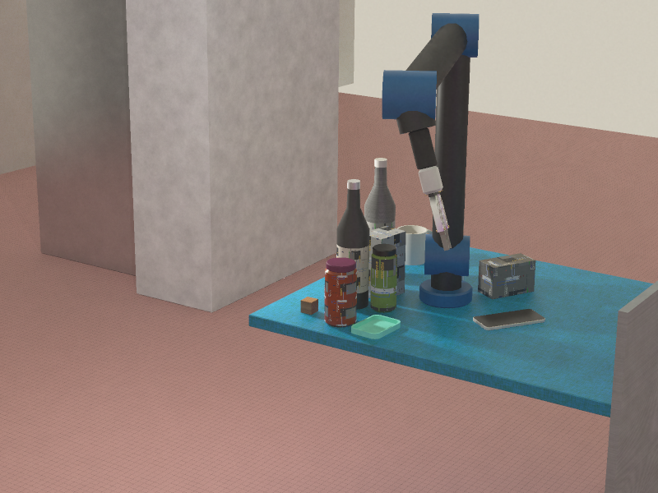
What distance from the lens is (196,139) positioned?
16.196 ft

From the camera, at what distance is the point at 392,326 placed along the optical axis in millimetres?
3199

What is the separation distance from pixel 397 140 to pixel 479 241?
1.738 metres

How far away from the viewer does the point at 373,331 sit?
3.195m

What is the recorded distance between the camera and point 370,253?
11.052ft

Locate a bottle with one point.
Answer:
(355, 240)

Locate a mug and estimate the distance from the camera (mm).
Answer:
(414, 244), 3622 mm

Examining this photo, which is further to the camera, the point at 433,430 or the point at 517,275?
the point at 433,430

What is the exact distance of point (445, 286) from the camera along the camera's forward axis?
3353mm

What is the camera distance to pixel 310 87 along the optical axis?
5.381 meters

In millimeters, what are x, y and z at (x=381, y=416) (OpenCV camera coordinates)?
(157, 510, 4294)

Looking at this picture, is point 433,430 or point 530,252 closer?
point 433,430

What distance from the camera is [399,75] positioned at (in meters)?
2.781

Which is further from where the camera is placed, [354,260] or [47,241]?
[47,241]

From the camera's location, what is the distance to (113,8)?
518.6cm

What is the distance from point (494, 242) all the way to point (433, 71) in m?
3.162

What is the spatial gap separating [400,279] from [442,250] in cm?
15.2

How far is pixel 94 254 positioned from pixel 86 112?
1.850ft

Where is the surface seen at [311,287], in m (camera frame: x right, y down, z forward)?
(-0.043, 0.101, 3.473)
